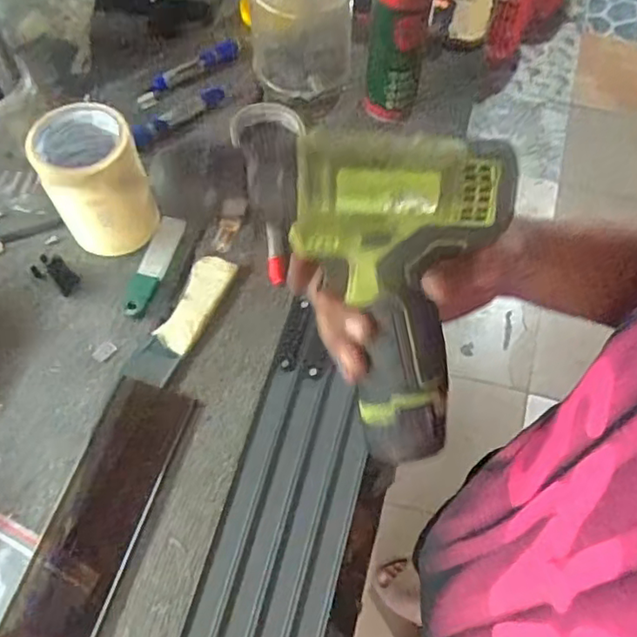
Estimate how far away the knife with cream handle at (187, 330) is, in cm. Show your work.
Opposite edges: (225, 259), (142, 382)
Actual size ≈ 15.0 cm
Size in the image = √((225 − 142)² + (382 − 259)²) = 148 px
Focal length ≈ 620 px
Depth = focal length × actual size / size in the image = 620 × 15.0 / 148 = 62.8 cm
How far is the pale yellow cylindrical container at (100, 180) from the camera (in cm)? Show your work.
Opposite edges: (59, 107), (136, 252)
Actual size ≈ 16.6 cm
Size in the image = √((136 − 59)² + (252 − 107)²) = 164 px
Depth = focal length × actual size / size in the image = 620 × 16.6 / 164 = 62.8 cm
